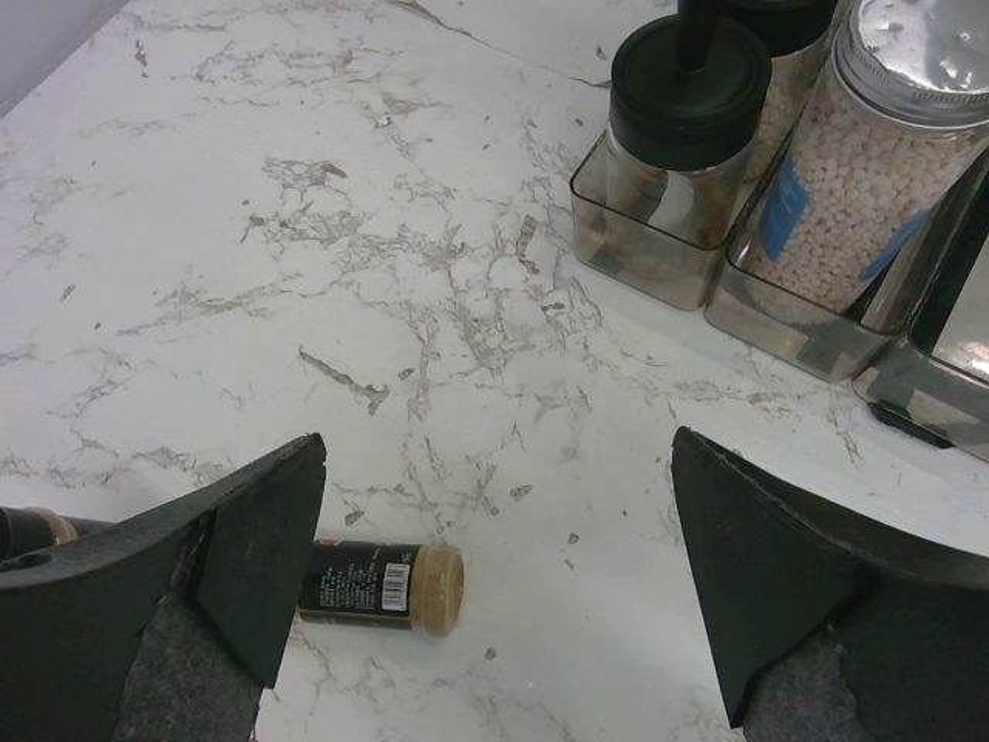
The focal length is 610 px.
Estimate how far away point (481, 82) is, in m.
0.398
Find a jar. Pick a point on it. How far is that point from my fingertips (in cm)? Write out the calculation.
Where the fingertips would meet: pixel (496, 449), depth ≈ 14.9 cm
Jar: pixel (890, 130), depth ≈ 18.8 cm
Ahead = object depth − fingertip depth = 18.8 − 14.9 = 3.9 cm
Right of the fingertips ≈ 12.3 cm
Down from the fingertips ≈ -9.5 cm
Total distance = √(ahead² + right² + down²) = √(3.9² + 12.3² + (-9.5)²) = 16.0 cm
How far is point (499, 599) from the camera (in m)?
0.283
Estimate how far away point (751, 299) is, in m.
0.272
